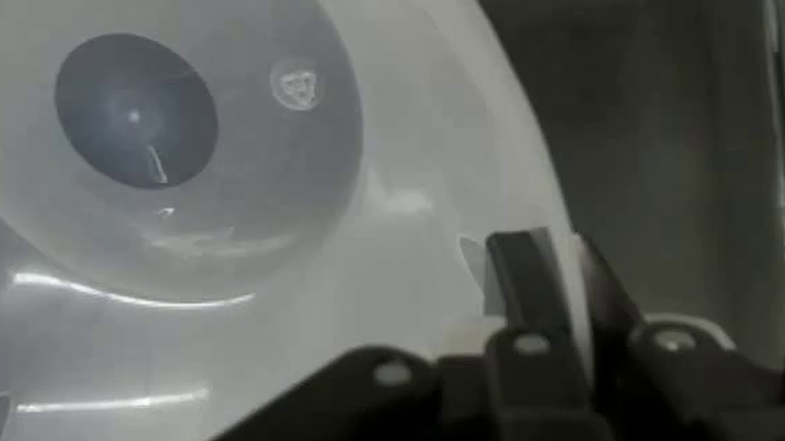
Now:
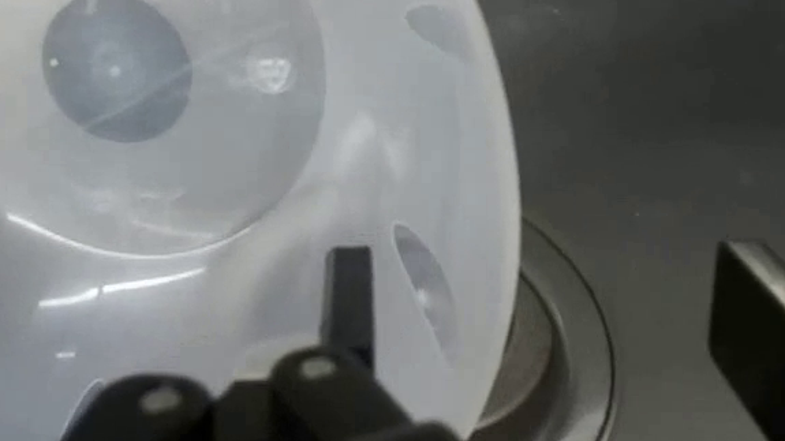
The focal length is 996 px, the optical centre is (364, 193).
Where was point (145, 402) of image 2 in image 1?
on the gripper
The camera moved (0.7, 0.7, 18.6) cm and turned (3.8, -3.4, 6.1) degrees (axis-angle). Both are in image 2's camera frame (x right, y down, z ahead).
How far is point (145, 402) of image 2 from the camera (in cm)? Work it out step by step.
Match in image 1: it moves with the camera, so can't triangulate
Depth by eye ≈ 11.4 cm
